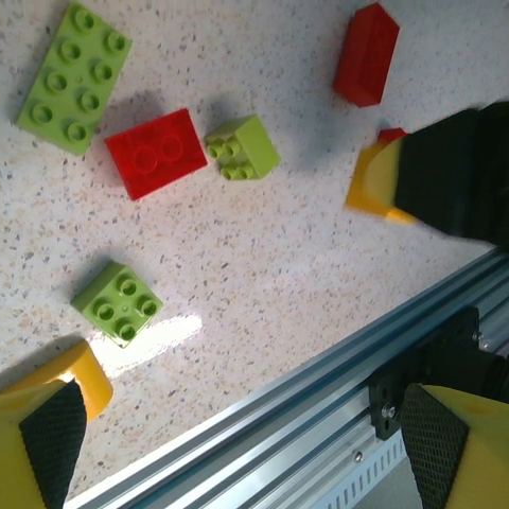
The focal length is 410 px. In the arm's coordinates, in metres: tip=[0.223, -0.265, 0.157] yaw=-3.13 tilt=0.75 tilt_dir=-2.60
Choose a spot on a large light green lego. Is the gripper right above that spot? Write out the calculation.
Large light green lego: pixel (64, 106)
Going straight down, the gripper lands at: (62, 295)
Error right in the image: about 0.002 m
Error up in the image: about 0.091 m
Image right, in the arm's axes = (cos(yaw), sin(yaw)) = (cos(-3.13), sin(-3.13)) = (-1.000, -0.012)
Image up, in the arm's axes = (-sin(yaw), cos(yaw)) = (0.012, -1.000)
Move = error right * image right + error up * image up = 0.002 * (-1.000, -0.012) + 0.091 * (0.012, -1.000) = (-0.001, -0.091) m
Goal = tip + move = (0.223, -0.265) + (-0.001, -0.091) = (0.222, -0.356) m
Length of the move = sqrt((-0.001)^2 + (-0.091)^2) = 0.091 m
Lined up (within 0.02 m)? 0.091 >= 0.02, so no
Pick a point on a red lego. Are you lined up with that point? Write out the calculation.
Red lego: pixel (160, 151)
Going straight down, the gripper lands at: (62, 295)
Error right in the image: about 0.045 m
Error up in the image: about 0.072 m
Image right, in the arm's axes = (cos(yaw), sin(yaw)) = (cos(-3.13), sin(-3.13)) = (-1.000, -0.012)
Image up, in the arm's axes = (-sin(yaw), cos(yaw)) = (0.012, -1.000)
Move = error right * image right + error up * image up = 0.045 * (-1.000, -0.012) + 0.072 * (0.012, -1.000) = (-0.044, -0.073) m
Goal = tip + move = (0.223, -0.265) + (-0.044, -0.073) = (0.179, -0.338) m
Length of the move = sqrt((-0.044)^2 + (-0.073)^2) = 0.085 m
Lined up (within 0.02 m)? 0.085 >= 0.02, so no
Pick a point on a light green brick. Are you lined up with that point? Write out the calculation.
Light green brick: pixel (118, 302)
Going straight down, the gripper lands at: (62, 295)
Error right in the image: about 0.021 m
Error up in the image: about -0.003 m
Image right, in the arm's axes = (cos(yaw), sin(yaw)) = (cos(-3.13), sin(-3.13)) = (-1.000, -0.012)
Image up, in the arm's axes = (-sin(yaw), cos(yaw)) = (0.012, -1.000)
Move = error right * image right + error up * image up = 0.021 * (-1.000, -0.012) + (-0.003) * (0.012, -1.000) = (-0.021, 0.003) m
Goal = tip + move = (0.223, -0.265) + (-0.021, 0.003) = (0.202, -0.262) m
Length of the move = sqrt((-0.021)^2 + 0.003^2) = 0.021 m
Lined up (within 0.02 m)? 0.021 >= 0.02, so no
